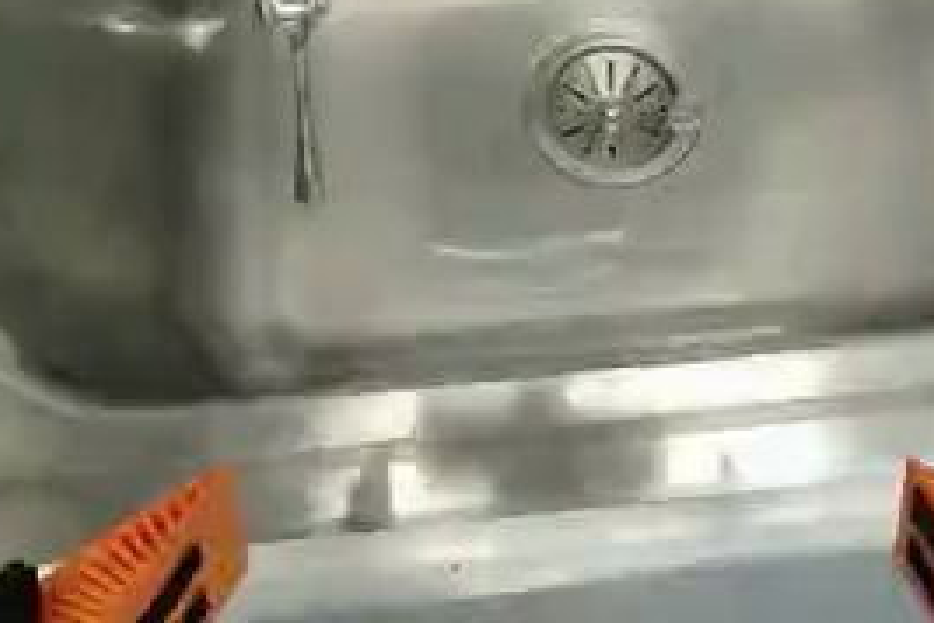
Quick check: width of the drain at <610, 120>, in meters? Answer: About 0.095 m
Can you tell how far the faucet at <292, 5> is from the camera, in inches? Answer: About 20.8 in
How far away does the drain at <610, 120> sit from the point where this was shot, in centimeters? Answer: About 52.8 cm
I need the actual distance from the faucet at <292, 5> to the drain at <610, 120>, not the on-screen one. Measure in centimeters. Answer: About 21.3 cm
